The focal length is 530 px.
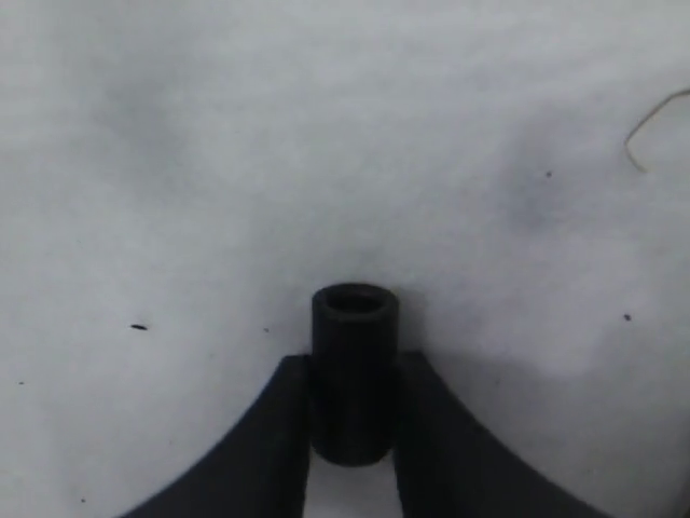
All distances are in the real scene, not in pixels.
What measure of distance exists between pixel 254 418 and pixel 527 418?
2.59 inches

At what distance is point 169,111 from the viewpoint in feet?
0.37

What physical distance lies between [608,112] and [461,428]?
61mm

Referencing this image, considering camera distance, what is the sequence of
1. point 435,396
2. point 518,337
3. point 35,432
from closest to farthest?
point 435,396 → point 518,337 → point 35,432

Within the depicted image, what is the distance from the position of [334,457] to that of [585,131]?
0.08 meters

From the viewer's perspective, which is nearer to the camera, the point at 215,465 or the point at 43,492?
the point at 215,465

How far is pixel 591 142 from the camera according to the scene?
9.8 cm

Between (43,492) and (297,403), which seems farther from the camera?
(43,492)

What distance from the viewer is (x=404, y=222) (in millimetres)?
111

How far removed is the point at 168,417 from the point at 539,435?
0.10m

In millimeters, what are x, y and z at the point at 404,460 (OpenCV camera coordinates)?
(10, 43, 103)

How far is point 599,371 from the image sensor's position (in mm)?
112

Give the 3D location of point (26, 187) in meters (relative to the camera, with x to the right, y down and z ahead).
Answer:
(-0.079, -0.012, 0.129)

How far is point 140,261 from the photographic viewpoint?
0.422 feet

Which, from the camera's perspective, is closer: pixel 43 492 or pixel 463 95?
pixel 463 95

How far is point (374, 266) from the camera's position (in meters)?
0.12

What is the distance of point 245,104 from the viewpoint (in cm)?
11.0

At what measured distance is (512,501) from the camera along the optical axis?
0.209 ft

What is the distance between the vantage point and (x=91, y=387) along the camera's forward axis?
0.15 m

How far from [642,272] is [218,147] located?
0.295 ft

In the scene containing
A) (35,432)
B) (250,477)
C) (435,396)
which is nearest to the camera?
(250,477)

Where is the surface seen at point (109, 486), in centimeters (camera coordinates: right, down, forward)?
(-7.2, 7.4, 15.8)

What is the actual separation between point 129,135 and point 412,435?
0.09 metres
